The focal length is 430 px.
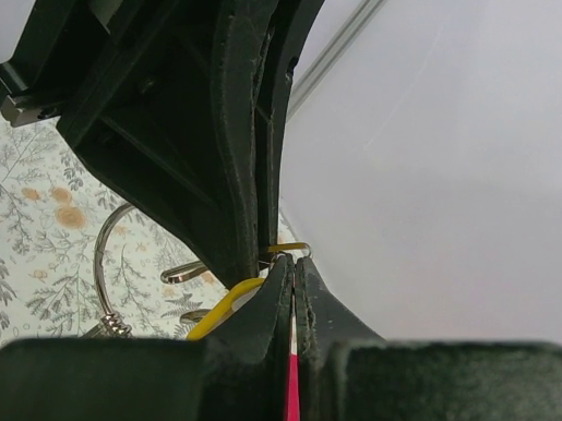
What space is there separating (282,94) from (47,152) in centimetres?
59.4

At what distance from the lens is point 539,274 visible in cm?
62.1

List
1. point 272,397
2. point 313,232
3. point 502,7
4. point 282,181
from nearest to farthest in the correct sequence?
point 272,397, point 502,7, point 313,232, point 282,181

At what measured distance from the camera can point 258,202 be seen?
157mm

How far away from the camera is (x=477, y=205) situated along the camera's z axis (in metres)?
0.697

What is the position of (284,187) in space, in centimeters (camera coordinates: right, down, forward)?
(0.8, -5.5, 101.2)

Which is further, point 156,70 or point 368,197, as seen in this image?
point 368,197

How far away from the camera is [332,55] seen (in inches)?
36.80

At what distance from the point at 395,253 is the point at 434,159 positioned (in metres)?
0.186

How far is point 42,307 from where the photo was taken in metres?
0.462

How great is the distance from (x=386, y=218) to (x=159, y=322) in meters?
0.461

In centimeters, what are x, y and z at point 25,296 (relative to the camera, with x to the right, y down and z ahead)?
(-27.0, 9.1, 45.9)

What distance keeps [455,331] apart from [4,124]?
759 millimetres

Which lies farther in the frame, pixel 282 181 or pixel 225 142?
pixel 282 181

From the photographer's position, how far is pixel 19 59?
126 millimetres

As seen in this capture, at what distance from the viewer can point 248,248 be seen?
0.500 ft

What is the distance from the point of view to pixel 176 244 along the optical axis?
667mm
